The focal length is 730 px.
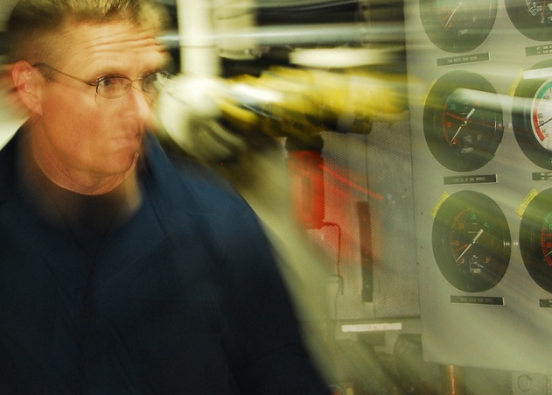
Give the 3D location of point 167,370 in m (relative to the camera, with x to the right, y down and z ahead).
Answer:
(-0.26, 0.42, 1.76)

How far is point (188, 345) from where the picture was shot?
1.79 meters

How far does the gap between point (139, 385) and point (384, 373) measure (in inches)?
62.4

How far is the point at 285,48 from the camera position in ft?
9.78

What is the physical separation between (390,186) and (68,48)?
1.70 meters

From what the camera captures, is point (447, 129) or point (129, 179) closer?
point (129, 179)

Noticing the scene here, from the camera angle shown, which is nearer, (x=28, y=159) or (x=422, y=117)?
(x=28, y=159)

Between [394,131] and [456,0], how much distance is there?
2.50ft

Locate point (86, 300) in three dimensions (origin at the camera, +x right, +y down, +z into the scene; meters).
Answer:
(-0.45, 0.25, 1.73)

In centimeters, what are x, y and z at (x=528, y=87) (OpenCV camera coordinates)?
(82, -36, 237)

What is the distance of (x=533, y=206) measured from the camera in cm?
238

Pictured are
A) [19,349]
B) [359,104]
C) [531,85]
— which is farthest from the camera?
[359,104]

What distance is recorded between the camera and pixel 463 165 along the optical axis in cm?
254

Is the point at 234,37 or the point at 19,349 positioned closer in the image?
the point at 19,349

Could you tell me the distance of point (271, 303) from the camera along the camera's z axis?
5.81ft

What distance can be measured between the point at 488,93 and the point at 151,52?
1172 millimetres

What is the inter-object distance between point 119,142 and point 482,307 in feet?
4.54

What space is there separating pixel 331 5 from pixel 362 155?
0.66m

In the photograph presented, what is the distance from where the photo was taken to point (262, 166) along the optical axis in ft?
10.2

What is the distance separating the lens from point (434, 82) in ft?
8.51

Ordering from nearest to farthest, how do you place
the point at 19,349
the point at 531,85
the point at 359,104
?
the point at 19,349, the point at 531,85, the point at 359,104

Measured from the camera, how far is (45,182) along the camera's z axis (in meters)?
1.84

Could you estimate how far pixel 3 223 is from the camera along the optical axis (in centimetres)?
177
